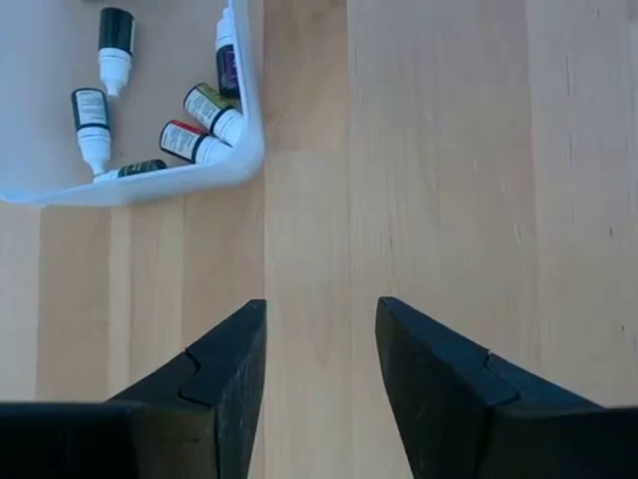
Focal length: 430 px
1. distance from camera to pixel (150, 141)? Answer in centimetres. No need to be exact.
About 25 cm.
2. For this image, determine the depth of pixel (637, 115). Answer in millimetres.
About 218 mm.
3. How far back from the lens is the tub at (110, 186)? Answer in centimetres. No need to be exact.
About 20 cm.
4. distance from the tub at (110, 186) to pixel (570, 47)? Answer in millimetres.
About 239 mm.
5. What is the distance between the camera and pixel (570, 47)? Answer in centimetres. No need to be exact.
About 22 cm.
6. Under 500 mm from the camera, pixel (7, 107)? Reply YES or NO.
YES.
